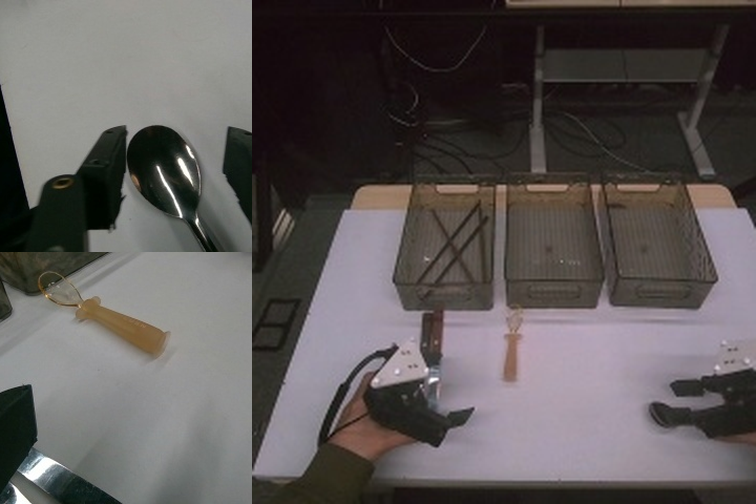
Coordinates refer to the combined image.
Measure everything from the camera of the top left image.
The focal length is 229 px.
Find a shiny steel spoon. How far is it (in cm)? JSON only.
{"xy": [165, 168], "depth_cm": 10.8}
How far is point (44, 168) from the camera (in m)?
0.150
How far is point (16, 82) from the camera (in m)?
0.198
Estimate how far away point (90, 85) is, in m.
0.177
